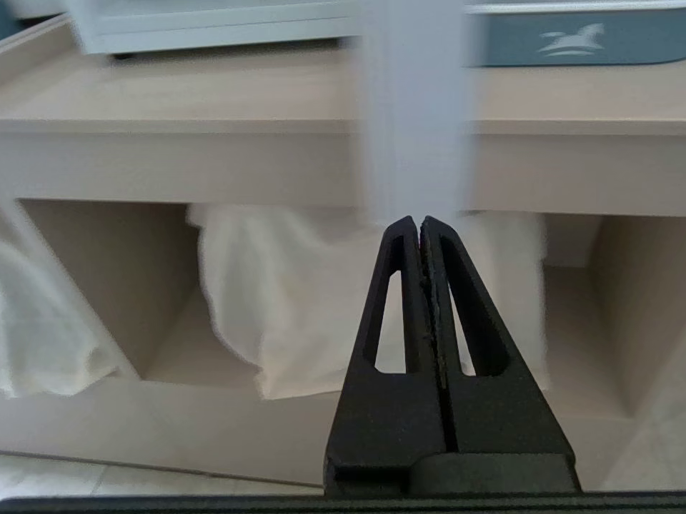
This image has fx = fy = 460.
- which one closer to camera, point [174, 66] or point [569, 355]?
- point [174, 66]
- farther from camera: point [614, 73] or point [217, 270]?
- point [217, 270]
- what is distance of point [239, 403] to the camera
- about 82.4 centimetres
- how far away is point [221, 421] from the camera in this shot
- about 88.4 centimetres
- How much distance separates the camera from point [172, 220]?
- about 90.3 centimetres
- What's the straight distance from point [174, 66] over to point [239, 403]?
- about 54.7 centimetres
